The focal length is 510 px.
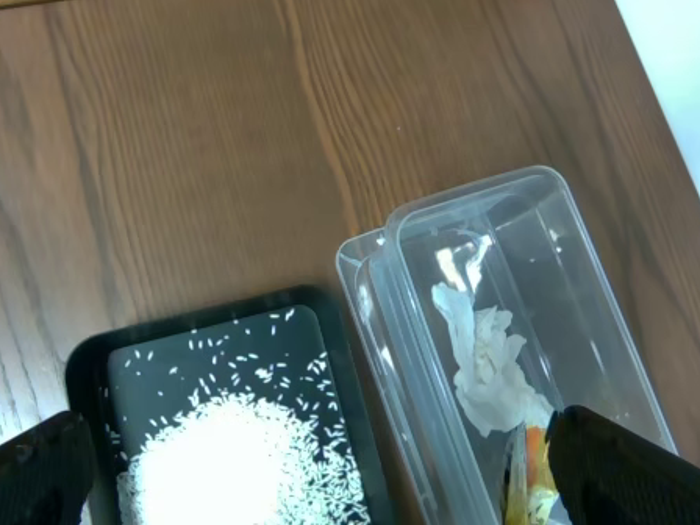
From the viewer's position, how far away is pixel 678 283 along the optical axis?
49.6cm

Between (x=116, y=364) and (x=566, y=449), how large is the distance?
0.338 m

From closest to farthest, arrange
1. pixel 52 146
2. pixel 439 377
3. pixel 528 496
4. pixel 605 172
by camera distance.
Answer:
pixel 439 377, pixel 528 496, pixel 52 146, pixel 605 172

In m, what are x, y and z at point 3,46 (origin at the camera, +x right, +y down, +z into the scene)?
(-0.274, -0.172, 0.379)

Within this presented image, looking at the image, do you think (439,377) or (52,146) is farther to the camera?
(52,146)

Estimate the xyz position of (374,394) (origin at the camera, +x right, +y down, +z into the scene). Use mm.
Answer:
(18, 102, 395)

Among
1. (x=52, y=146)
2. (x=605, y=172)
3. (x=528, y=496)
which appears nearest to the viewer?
(x=528, y=496)

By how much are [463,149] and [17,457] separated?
0.441 metres

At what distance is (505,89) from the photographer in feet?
1.603

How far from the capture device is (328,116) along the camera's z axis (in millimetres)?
436

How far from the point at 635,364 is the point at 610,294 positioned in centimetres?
4.8

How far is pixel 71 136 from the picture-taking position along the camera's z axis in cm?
37.9

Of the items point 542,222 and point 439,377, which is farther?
point 542,222

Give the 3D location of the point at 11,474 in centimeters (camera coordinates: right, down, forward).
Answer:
(-4.7, 2.9, 6.7)

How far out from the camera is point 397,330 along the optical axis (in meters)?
0.392

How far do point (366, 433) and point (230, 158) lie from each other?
0.242 meters

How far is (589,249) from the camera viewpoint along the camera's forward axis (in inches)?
13.88

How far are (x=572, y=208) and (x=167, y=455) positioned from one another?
328mm

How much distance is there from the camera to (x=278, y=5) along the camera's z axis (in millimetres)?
445

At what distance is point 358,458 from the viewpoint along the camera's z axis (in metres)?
0.383

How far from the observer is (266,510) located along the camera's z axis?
0.360 metres

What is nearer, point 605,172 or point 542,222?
point 542,222

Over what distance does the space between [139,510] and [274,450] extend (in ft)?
0.326
